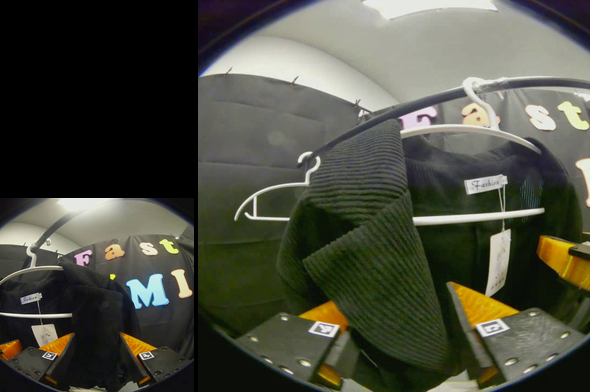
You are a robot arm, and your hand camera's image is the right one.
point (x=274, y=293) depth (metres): 0.671
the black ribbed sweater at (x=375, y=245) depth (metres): 0.083
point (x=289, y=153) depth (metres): 0.923
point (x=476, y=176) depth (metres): 0.175
